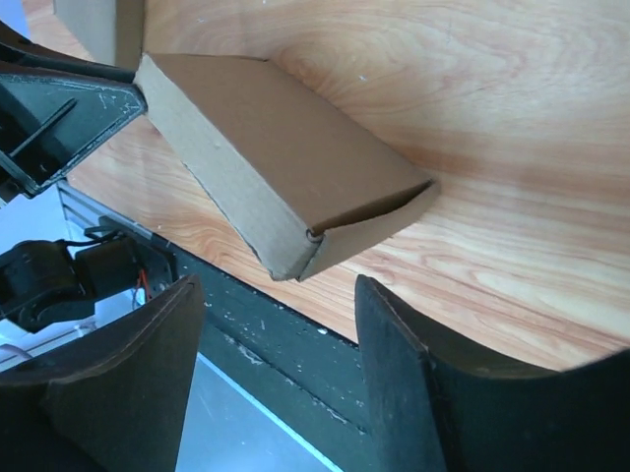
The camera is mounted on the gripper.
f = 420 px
The camera depth at pixel (400, 20) is 7.4in.
From where the picture was taken, pixel (112, 327) is about 3.6in away.
The depth of pixel (535, 222) is 6.9in.
